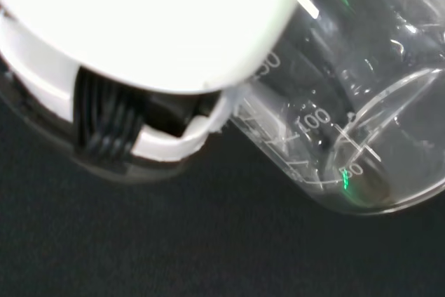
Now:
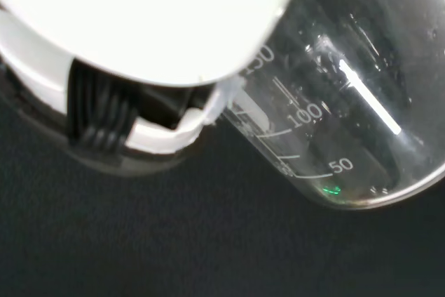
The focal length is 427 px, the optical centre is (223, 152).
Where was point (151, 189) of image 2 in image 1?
[183, 244]
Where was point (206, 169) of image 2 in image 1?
[247, 226]
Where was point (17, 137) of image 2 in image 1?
[48, 176]
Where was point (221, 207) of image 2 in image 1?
[267, 274]
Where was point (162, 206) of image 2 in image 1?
[195, 265]
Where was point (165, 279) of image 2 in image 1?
out of view
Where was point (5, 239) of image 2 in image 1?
[26, 285]
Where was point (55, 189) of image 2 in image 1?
[80, 235]
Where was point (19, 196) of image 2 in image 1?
[45, 239]
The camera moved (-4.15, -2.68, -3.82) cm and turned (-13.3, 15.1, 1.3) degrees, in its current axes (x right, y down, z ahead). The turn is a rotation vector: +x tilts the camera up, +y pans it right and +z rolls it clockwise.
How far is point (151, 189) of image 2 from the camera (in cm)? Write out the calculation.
In image 1: (183, 244)
Lens distortion: small
With the camera's turn undone = (183, 244) rotated by (13.3, -15.1, -1.3) degrees = (67, 148)
Parallax in x = 67 - 151 = -84 px
Pixels from centre = 67 - 223 = -156 px
Depth = (focal length * move right - pixels from centre * move ahead) / parallax = (427 * (-4.15) - (-156) * (-3.82)) / (-84) = (-1772.05 - 595.92) / (-84) = -2367.97 / (-84) = 28.2 cm
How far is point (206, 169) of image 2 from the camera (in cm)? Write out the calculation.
In image 1: (247, 226)
Lens distortion: small
With the camera's turn undone = (247, 226) rotated by (13.3, -15.1, -1.3) degrees = (134, 127)
Parallax in x = 134 - 206 = -72 px
Pixels from centre = 134 - 223 = -89 px
Depth = (focal length * move right - pixels from centre * move ahead) / parallax = (427 * (-4.15) - (-89) * (-3.82)) / (-72) = (-1772.05 - 339.98) / (-72) = -2112.03 / (-72) = 29.3 cm
